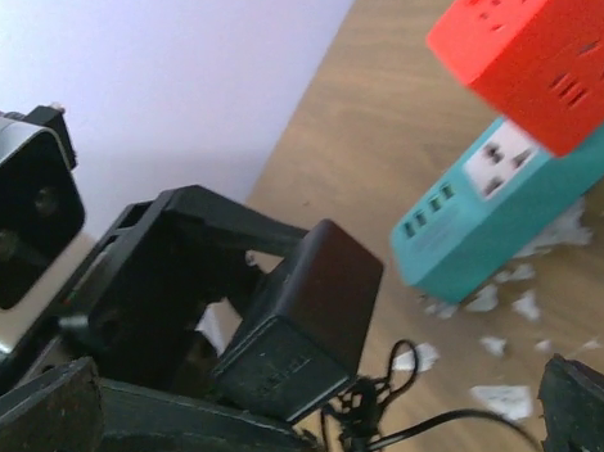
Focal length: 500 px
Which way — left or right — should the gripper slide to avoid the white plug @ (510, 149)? left
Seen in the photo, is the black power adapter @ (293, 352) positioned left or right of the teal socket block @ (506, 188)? left
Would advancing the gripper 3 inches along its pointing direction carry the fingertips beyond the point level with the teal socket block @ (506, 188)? nope
